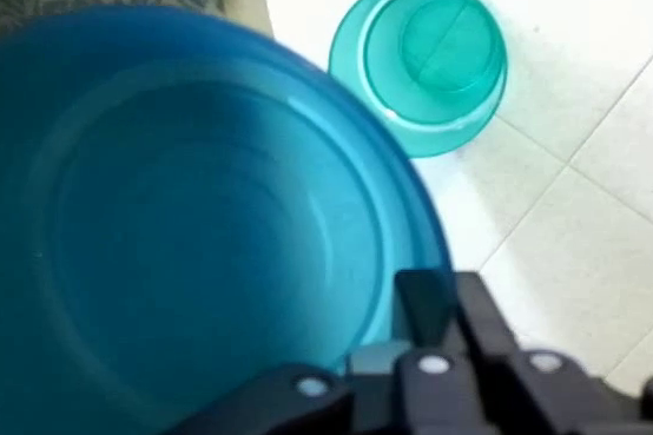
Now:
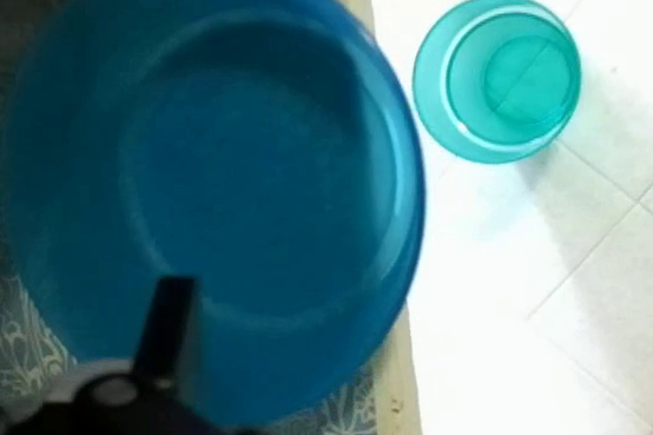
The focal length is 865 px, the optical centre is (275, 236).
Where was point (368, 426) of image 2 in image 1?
out of view
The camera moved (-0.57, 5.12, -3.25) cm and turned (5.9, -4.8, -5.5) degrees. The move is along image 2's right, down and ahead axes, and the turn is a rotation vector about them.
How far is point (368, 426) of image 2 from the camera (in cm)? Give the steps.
Match in image 1: out of view, so can't triangulate
Depth by eye: about 26.2 cm
